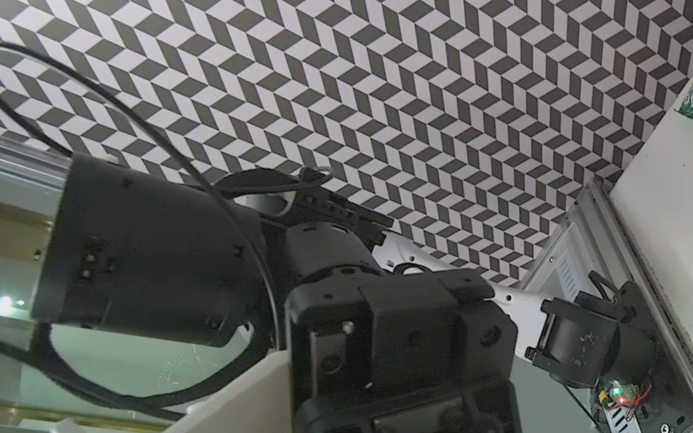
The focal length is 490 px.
[INFO] farther item, point (335, 323) vs point (499, 253): Point (499, 253)
[INFO] camera distance difference point (58, 137) vs point (614, 327): 11.6 inches
[INFO] point (234, 151) to point (335, 323) dist: 22.2 inches
[INFO] point (304, 216) distance from viewpoint: 10.3 inches
